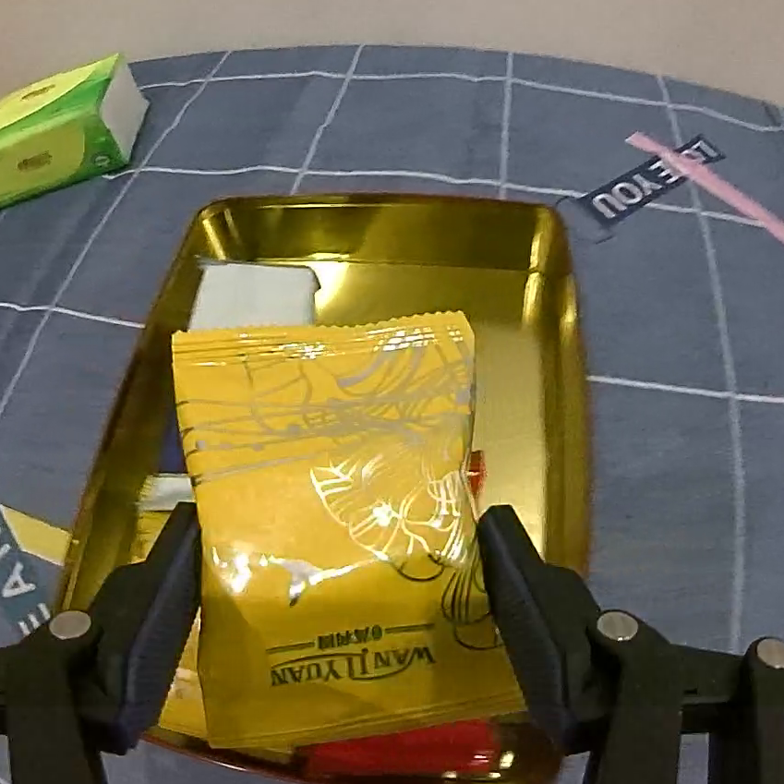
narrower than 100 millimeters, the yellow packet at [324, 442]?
yes
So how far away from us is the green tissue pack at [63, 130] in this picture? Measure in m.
0.345 meters
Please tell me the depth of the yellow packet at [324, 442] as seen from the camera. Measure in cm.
11.8 centimeters
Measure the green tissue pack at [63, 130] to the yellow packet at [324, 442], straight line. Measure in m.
0.350 meters
